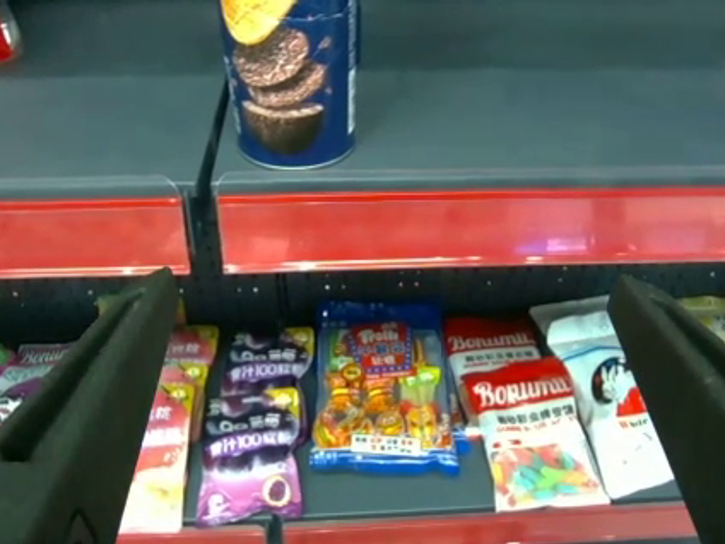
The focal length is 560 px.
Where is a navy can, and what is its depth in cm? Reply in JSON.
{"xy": [289, 36], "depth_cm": 24.9}
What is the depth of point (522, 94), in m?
0.363
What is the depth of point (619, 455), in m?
0.621
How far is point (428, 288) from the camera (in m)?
0.747
